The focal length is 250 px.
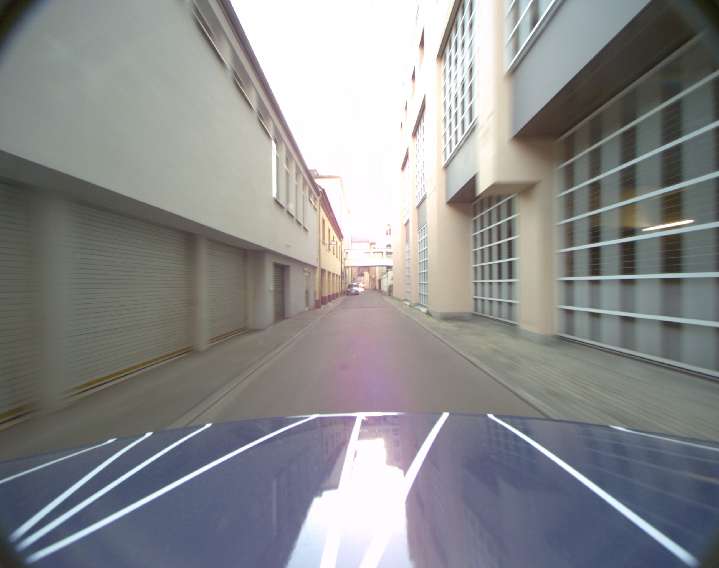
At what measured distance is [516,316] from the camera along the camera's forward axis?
6939 mm

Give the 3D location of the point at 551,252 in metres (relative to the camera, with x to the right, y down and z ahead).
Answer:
(4.16, -0.74, 5.50)

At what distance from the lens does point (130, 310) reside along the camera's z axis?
13.8 feet

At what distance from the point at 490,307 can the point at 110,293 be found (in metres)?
9.52

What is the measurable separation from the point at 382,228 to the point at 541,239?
4482 centimetres

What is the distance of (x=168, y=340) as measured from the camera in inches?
198

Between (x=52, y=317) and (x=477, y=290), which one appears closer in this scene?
(x=52, y=317)

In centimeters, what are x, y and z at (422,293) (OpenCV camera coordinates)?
(353, 39, 1446)

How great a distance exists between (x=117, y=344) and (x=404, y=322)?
8687 millimetres

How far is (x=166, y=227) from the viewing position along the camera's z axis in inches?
169

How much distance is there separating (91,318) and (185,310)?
192cm

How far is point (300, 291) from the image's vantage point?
505 inches

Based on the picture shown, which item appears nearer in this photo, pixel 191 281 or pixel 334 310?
pixel 191 281

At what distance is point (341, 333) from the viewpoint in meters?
8.56

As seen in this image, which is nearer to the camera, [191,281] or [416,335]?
[191,281]

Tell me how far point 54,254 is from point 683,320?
7.98 metres

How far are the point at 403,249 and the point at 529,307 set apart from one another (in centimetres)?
1400

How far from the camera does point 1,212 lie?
108 inches

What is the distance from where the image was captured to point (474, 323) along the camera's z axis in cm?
935

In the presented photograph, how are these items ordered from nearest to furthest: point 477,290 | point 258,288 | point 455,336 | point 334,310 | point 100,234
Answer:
point 100,234
point 455,336
point 258,288
point 477,290
point 334,310

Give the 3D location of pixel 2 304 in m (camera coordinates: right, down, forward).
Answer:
(-3.93, 0.19, 2.77)

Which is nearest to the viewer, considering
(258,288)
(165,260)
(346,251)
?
(165,260)

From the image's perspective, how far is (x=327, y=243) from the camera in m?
21.3
